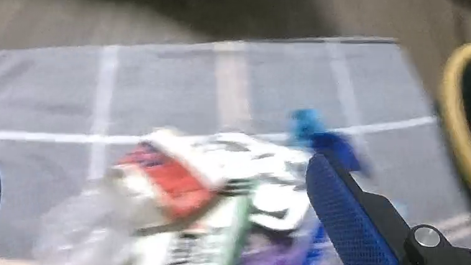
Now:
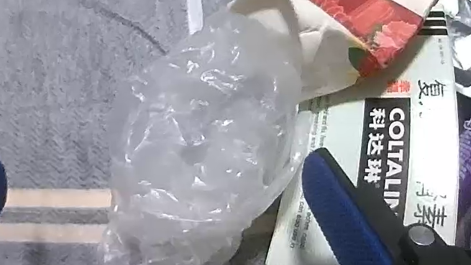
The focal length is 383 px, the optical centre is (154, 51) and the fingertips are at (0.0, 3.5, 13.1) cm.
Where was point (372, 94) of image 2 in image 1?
[180, 229]
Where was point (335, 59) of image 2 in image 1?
[150, 211]
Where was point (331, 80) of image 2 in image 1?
[150, 221]
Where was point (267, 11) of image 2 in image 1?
[120, 180]
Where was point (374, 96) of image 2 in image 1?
[182, 230]
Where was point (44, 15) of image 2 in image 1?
[10, 162]
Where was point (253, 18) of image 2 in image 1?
[113, 182]
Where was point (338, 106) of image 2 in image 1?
[159, 234]
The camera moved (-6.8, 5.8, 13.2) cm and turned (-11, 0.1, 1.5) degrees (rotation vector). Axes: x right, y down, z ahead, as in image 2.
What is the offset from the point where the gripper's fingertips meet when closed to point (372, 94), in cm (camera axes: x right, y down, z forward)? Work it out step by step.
Same point in image 1: (180, 229)
Lens distortion: too large to triangulate
Estimated depth ≈ 13.8 cm
Right of the camera ≈ 8.9 cm
Down from the camera ≈ 1.8 cm
Offset = (right, down, depth) - fingertips = (8.9, 1.8, 13.8) - (0.0, 3.5, 13.1) = (8.9, -1.7, 0.7) cm
Between the fingers? no
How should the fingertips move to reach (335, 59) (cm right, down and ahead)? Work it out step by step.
Same point in image 1: (150, 211)
Lens distortion: too large to triangulate
Estimated depth ≈ 13.6 cm
Right of the camera ≈ 7.0 cm
Down from the camera ≈ 0.3 cm
Offset = (right, down, depth) - fingertips = (7.0, 0.3, 13.6) - (0.0, 3.5, 13.1) = (7.0, -3.2, 0.5) cm
Between the fingers? no
